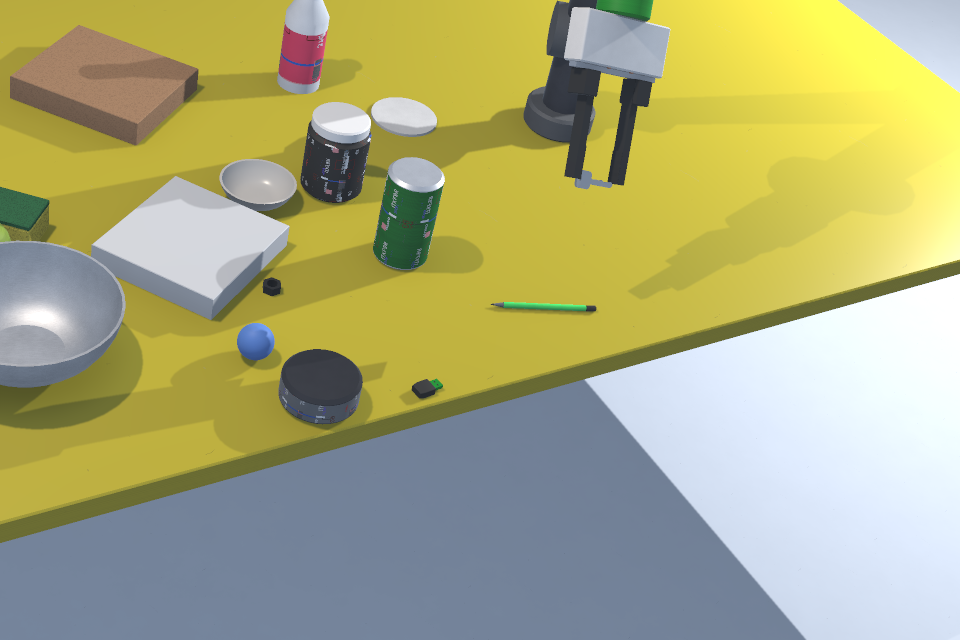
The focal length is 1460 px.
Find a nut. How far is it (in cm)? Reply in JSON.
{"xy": [271, 286], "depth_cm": 165.8}
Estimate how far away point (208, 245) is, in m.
1.64
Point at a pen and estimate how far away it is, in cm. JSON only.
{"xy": [546, 306], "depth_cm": 172.3}
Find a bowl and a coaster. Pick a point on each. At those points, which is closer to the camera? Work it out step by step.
Bowl: pixel (257, 184), depth ≈ 179.4 cm
Coaster: pixel (403, 117), depth ≈ 197.8 cm
Comparison: 179.4 < 197.8
Answer: bowl
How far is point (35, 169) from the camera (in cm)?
173.5
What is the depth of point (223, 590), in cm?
213.0
